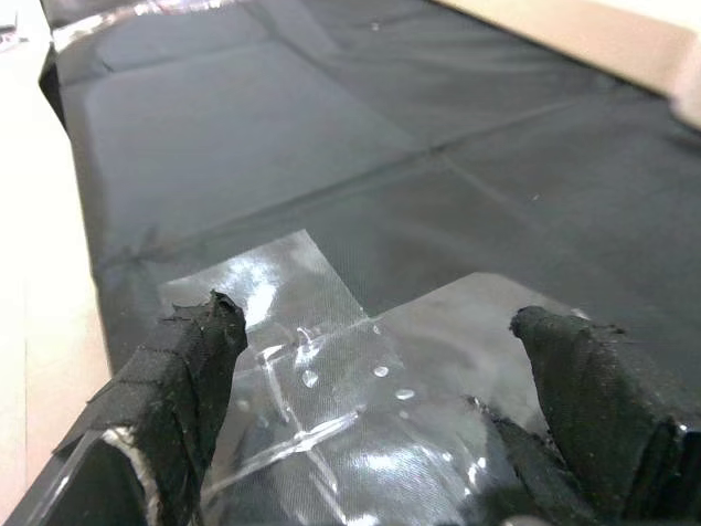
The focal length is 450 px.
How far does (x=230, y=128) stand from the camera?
0.797 ft

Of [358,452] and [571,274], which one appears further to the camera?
[571,274]

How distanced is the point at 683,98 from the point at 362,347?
202 mm

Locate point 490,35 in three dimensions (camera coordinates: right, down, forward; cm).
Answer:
(9.8, -15.9, 31.2)

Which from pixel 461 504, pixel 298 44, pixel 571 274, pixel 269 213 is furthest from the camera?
pixel 298 44

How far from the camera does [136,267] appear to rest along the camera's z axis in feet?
0.552

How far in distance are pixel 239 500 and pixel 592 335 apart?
0.083 meters

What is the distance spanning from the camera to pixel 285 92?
27.3 centimetres

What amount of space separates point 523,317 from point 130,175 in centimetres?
19.2

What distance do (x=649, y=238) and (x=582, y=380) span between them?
0.116 metres

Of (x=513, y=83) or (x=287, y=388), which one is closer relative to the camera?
(x=287, y=388)

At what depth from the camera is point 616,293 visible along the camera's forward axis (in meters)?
0.146

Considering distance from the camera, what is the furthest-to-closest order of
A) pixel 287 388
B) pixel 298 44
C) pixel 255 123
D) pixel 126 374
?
1. pixel 298 44
2. pixel 255 123
3. pixel 287 388
4. pixel 126 374

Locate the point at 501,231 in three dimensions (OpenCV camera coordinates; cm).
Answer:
(5.8, -1.2, 17.3)

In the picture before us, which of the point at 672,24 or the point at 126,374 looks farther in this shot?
the point at 672,24

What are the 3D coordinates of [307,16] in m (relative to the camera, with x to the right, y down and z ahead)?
(-0.035, -0.200, 0.362)

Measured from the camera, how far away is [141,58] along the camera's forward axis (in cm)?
31.8

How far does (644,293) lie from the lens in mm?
145

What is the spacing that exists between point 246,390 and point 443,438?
55 mm

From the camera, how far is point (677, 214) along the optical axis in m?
0.173

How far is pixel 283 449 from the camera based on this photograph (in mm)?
111

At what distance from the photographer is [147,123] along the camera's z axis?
9.93 inches

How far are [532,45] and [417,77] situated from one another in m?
0.088
